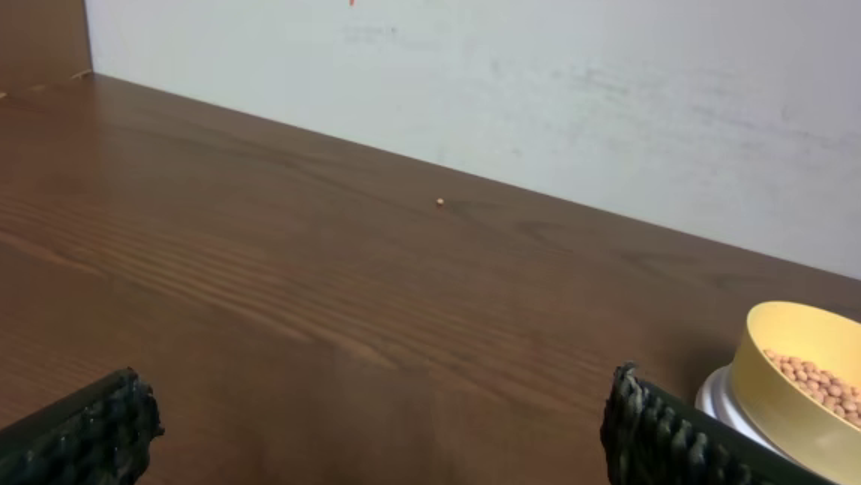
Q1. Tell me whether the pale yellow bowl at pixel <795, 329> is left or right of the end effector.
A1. Right!

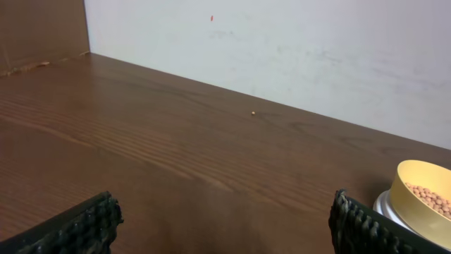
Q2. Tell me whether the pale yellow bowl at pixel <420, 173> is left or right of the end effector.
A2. Right!

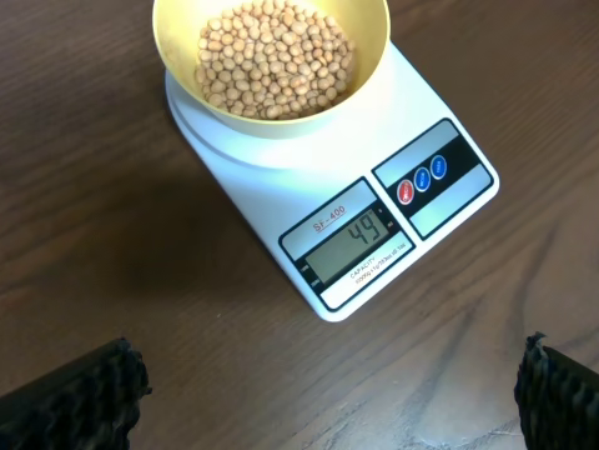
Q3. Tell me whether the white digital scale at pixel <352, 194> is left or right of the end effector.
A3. Right!

